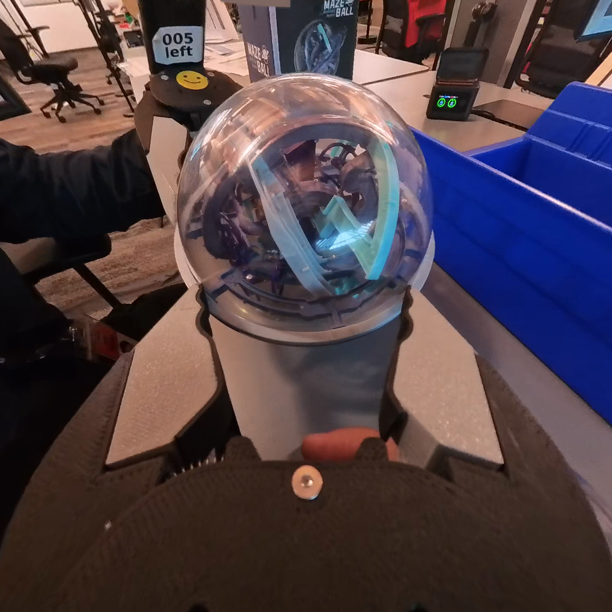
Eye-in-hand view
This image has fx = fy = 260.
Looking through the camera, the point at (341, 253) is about 0.115 m away.
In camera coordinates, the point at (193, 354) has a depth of 0.085 m.
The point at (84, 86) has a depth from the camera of 3.971 m.
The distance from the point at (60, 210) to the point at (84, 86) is 5.800 m.
